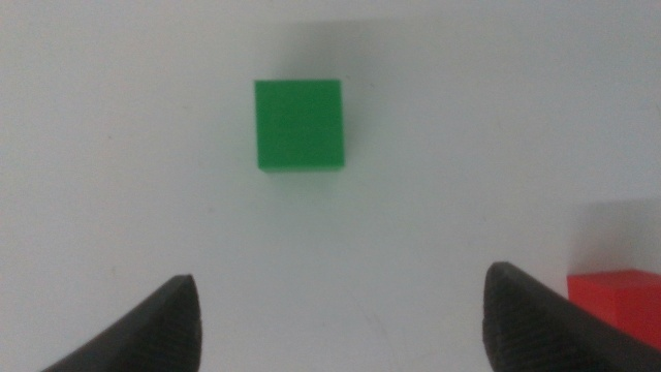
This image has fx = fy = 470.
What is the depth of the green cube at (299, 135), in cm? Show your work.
Physical size: about 5.0 cm
Edges: (298, 81), (300, 170)
Size in the image = sqrt((300 - 298)^2 + (170 - 81)^2) = 89 px
Depth = focal length * physical size / size in the image = 470 * 5.0 / 89 = 26.4 cm
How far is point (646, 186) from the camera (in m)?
0.321
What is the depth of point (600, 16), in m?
0.326
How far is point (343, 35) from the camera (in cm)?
31.7
